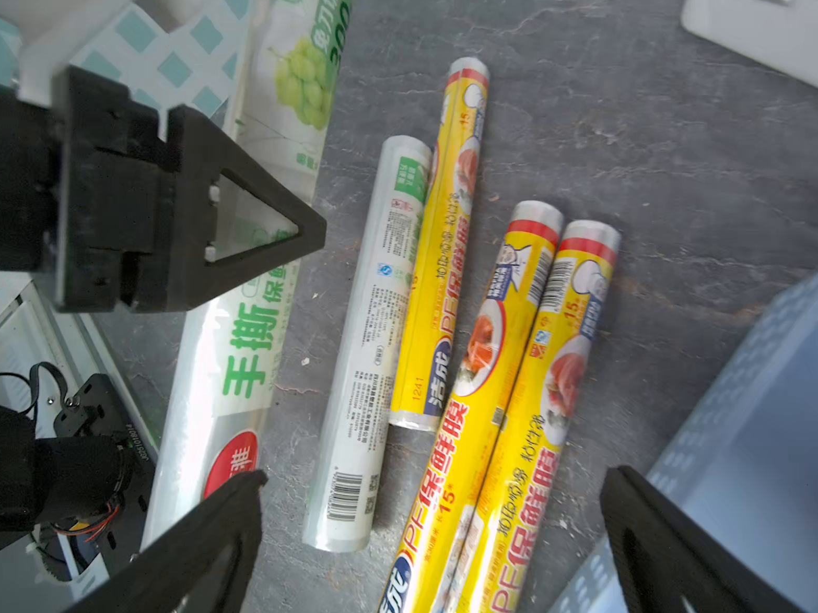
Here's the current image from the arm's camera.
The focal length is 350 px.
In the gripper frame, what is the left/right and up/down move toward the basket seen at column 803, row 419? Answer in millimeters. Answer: right: 233 mm, down: 72 mm
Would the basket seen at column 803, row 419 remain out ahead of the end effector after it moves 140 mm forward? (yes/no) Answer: no
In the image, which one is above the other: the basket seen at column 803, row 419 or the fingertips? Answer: the basket seen at column 803, row 419
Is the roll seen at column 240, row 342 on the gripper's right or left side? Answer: left
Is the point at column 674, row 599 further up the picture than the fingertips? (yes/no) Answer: no
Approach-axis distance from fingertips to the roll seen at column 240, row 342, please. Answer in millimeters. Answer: 81 mm
